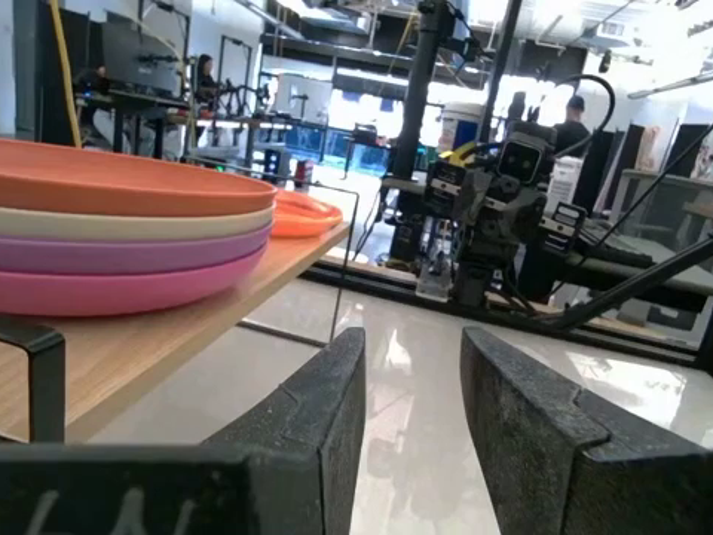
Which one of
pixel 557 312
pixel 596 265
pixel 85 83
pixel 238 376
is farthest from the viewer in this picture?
pixel 85 83

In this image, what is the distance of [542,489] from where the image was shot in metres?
0.065

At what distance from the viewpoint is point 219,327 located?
235mm

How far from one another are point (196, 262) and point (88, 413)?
77mm

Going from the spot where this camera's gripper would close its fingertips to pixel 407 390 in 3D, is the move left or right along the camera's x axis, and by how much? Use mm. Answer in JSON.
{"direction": "right", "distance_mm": 40}

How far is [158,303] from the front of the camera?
20.9cm

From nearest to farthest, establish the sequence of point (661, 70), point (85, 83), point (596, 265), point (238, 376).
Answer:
point (238, 376) < point (596, 265) < point (85, 83) < point (661, 70)

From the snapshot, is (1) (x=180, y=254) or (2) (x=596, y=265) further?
(2) (x=596, y=265)

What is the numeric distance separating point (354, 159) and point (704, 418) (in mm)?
4558

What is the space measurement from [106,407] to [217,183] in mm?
202

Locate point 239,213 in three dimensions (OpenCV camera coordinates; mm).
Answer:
(-55, -26, 232)

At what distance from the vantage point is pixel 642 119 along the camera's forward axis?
5.261 m

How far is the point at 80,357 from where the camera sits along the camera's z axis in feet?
0.603

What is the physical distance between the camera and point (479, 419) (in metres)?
0.090

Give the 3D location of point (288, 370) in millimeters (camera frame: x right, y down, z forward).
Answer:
(-69, 106, 496)

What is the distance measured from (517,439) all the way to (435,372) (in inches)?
19.16

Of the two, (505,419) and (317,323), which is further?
(317,323)

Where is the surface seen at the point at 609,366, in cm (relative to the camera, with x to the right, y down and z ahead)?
(34.7, 13.5, 64.3)

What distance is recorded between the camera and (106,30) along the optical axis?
376.7 cm

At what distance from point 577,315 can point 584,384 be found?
17.0 cm

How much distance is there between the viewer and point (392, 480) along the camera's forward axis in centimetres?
36.2

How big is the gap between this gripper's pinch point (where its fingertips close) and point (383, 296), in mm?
657

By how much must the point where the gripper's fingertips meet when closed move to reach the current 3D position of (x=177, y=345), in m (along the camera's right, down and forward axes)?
(-0.089, 0.013, 0.097)

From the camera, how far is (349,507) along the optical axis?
8.6 centimetres

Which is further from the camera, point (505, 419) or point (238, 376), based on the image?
point (238, 376)

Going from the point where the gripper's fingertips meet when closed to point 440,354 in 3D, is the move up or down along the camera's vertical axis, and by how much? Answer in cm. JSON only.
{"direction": "down", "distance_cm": 8.8}
